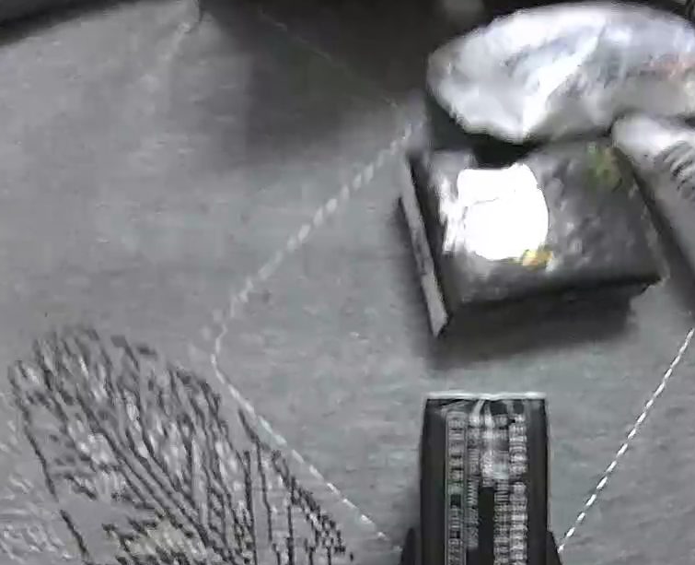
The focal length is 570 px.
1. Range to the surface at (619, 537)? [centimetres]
12.9 cm
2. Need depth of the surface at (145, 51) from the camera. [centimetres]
18.8 cm
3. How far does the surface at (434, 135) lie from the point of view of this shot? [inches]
6.7 in
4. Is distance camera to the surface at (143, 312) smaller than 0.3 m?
Yes
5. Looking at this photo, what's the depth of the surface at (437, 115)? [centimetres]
17.4 cm
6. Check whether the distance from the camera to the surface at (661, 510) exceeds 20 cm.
No
